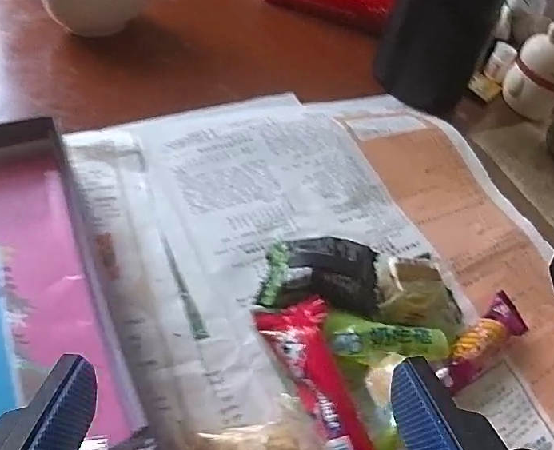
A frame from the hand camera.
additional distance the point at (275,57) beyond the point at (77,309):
23 cm
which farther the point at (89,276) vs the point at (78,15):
the point at (78,15)
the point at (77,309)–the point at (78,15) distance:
30 cm
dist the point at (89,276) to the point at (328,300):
13 cm
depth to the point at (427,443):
9 cm
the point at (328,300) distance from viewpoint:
27 cm
